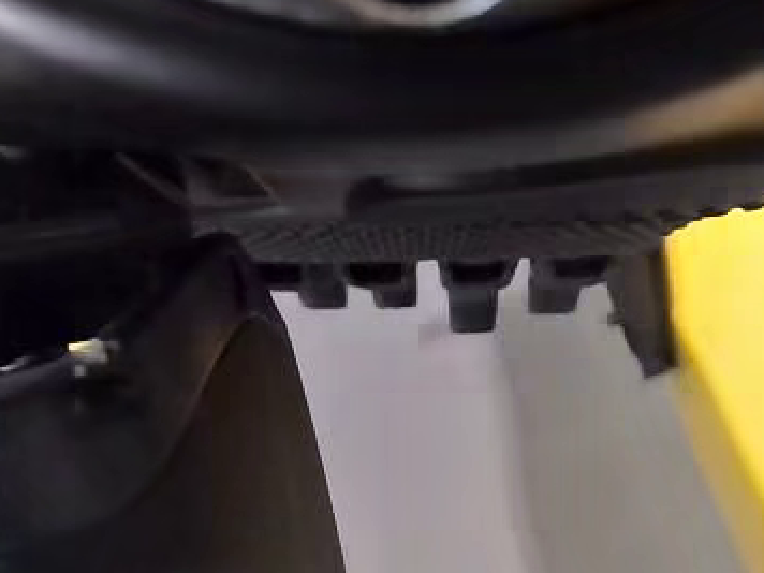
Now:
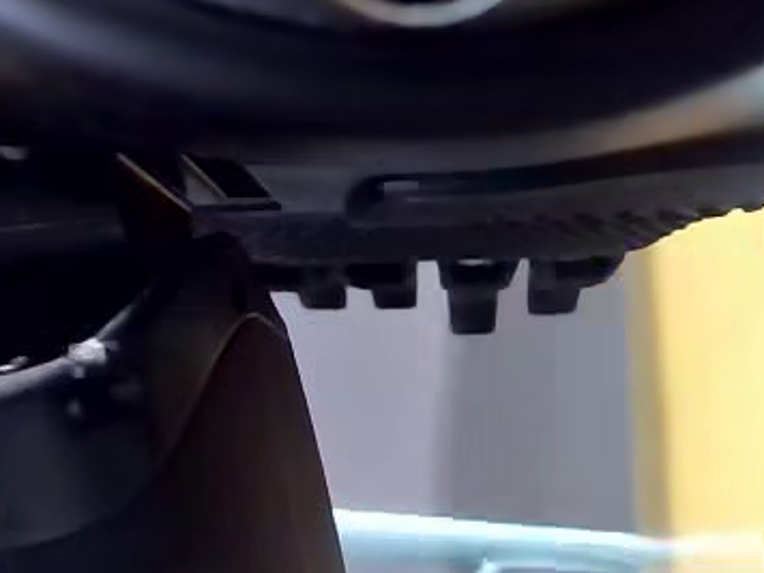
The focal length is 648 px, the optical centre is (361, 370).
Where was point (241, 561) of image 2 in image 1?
on the gripper
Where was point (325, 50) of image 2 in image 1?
on the gripper
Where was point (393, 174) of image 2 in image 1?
on the gripper
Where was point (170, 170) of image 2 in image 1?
on the gripper
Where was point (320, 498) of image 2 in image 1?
on the gripper
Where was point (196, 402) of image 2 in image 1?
on the gripper
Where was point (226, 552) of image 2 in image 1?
on the gripper
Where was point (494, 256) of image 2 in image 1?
on the gripper
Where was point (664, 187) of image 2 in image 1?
on the gripper
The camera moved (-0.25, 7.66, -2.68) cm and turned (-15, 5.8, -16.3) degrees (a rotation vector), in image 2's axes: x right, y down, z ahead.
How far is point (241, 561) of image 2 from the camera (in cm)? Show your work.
Match in image 1: it moves with the camera, so can't triangulate
Depth by eye: about 6.2 cm
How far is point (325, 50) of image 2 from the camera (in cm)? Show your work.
Match in image 1: it moves with the camera, so can't triangulate
Depth by eye: about 5.6 cm
